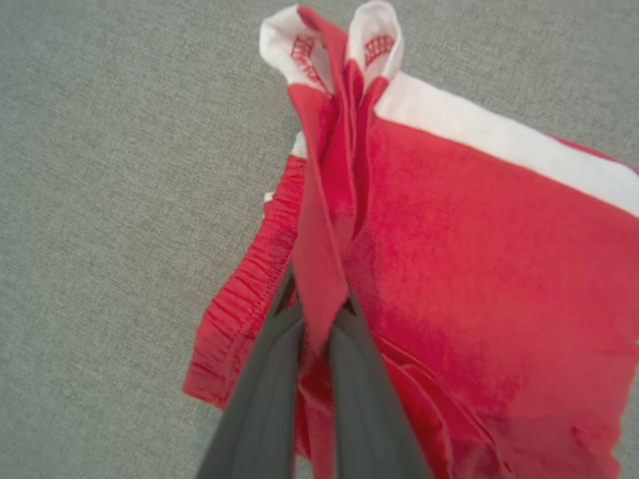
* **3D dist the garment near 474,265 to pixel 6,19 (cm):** 27.6
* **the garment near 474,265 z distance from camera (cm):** 14.5
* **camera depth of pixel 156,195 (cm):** 15.4
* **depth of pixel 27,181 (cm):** 15.7
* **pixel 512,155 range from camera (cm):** 15.2
